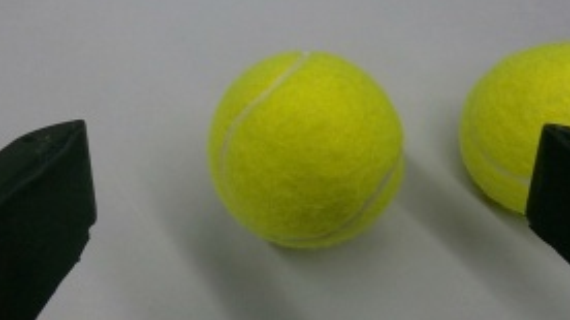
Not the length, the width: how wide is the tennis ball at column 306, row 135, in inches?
approx. 2.3 in
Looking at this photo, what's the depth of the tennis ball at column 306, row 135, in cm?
approx. 12.6 cm
